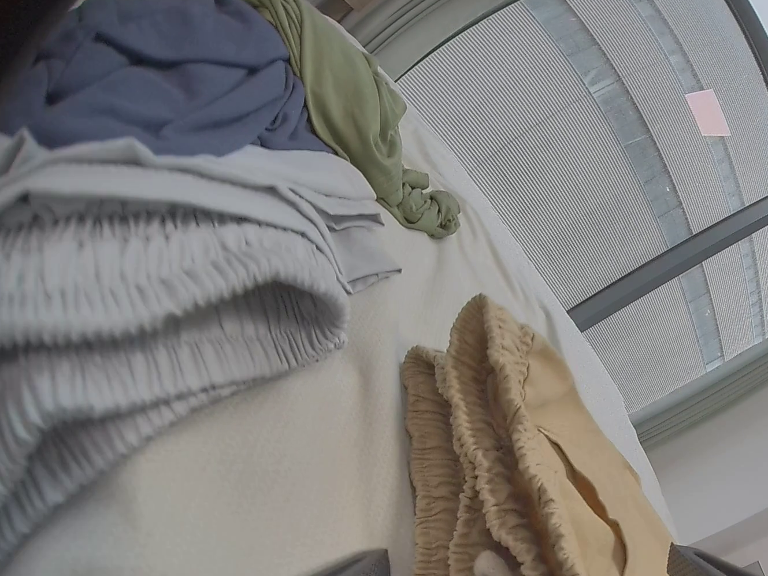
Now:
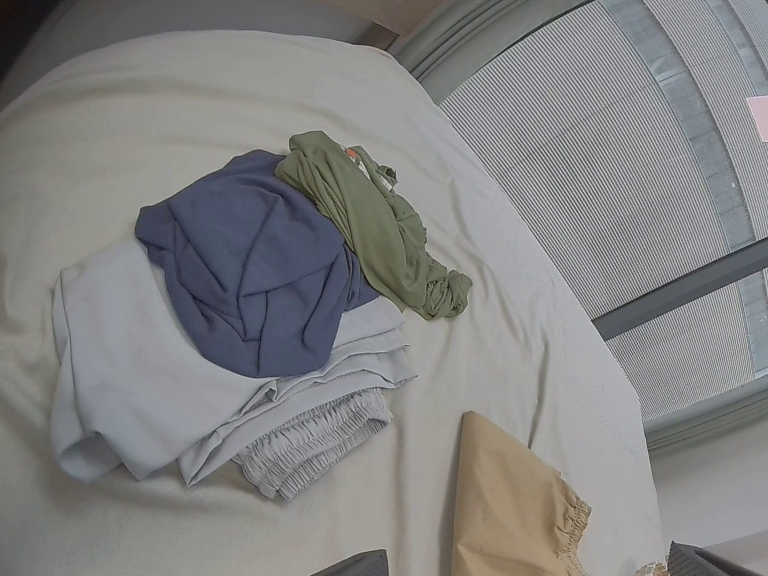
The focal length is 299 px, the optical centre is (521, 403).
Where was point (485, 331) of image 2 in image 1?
[479, 269]
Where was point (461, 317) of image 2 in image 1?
[449, 241]
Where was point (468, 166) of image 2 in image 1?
[427, 133]
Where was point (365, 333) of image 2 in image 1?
[301, 180]
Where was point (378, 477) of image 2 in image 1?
[310, 499]
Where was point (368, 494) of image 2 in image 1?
[277, 562]
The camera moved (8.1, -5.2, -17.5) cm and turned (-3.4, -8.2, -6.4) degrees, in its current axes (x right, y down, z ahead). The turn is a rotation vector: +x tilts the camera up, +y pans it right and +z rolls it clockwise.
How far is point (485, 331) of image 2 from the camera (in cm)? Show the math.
Same point in image 1: (479, 269)
Lens distortion: small
Corrected for the turn = (479, 269) rotated by (3.4, 8.2, 6.4) degrees = (538, 246)
Disparity in y = 246 - 331 = -85 px
Pixels from centre = 246 - 403 = -157 px
Depth = (focal length · move down - pixels from centre · move ahead) / disparity = (299 · (-5.2) - (-157) · (-17.5)) / (-85) = (-1554.8 - 2747.5) / (-85) = -4302.3 / (-85) = 50.6 cm
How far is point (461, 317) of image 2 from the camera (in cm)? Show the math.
Same point in image 1: (449, 241)
Lens distortion: too large to triangulate
Estimated depth ≈ 45.3 cm
